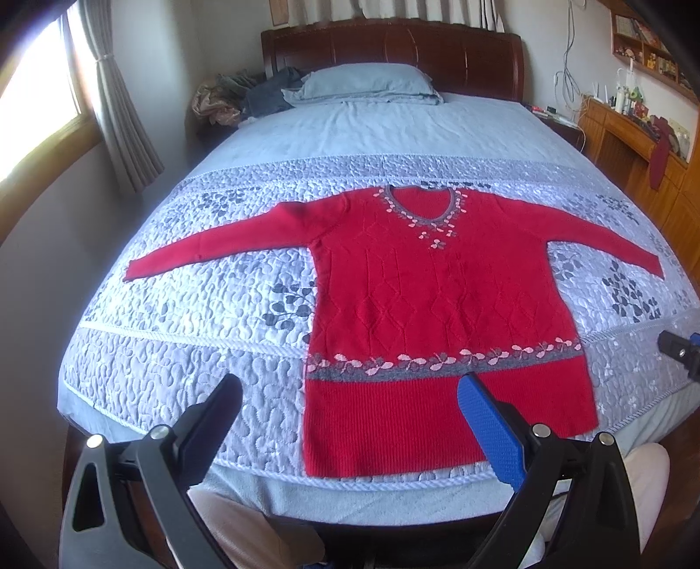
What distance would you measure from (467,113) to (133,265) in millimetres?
1436

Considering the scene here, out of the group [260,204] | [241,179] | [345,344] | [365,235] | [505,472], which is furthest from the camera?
[241,179]

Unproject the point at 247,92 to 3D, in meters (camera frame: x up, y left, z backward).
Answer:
(1.187, 0.587, -1.135)

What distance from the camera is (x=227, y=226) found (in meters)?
0.537

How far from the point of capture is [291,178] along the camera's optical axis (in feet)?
2.182

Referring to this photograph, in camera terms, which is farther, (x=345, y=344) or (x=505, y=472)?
(x=345, y=344)

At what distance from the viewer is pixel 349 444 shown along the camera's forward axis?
25.9 cm

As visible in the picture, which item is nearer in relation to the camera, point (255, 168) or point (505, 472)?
point (505, 472)

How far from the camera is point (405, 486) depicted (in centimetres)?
23.4

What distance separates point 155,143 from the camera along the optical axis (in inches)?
42.47

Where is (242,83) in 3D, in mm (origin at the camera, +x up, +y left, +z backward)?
(1431, 716, -1258)

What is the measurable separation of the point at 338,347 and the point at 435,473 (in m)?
0.192

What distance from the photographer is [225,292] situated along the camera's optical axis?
407mm

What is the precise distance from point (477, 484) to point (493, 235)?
0.431 m

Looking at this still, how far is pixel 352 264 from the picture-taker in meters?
0.433

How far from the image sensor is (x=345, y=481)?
0.240 meters

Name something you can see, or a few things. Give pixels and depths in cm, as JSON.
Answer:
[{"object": "wide bed", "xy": [394, 145], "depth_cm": 77.7}, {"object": "red sweater", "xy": [438, 298], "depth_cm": 37.2}, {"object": "quilted grey spread", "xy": [184, 333], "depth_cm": 35.6}, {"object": "grey-trimmed neckline", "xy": [420, 206], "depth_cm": 54.9}, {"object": "ribbed hem", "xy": [438, 429], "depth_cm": 26.0}]

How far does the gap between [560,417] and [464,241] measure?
34.3cm
